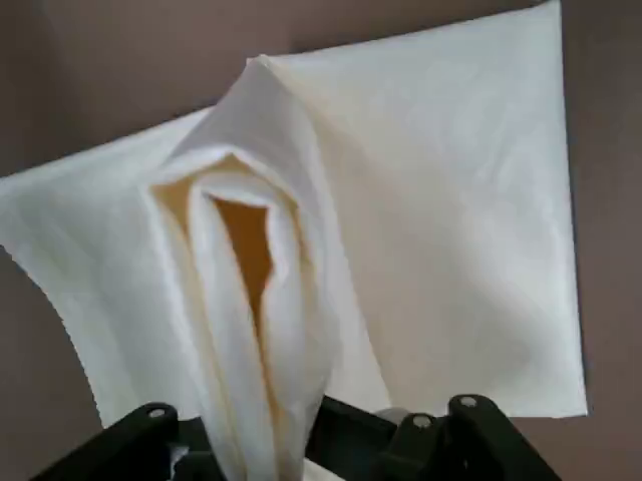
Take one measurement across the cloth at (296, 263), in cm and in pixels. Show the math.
Actual size ≈ 36.0 cm
Edges: (56, 309), (570, 211)
Size in the image = √((570 - 56)² + (309 - 211)²) = 523 px
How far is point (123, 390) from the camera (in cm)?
30.6
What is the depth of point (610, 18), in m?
0.202
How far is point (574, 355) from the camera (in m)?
0.253
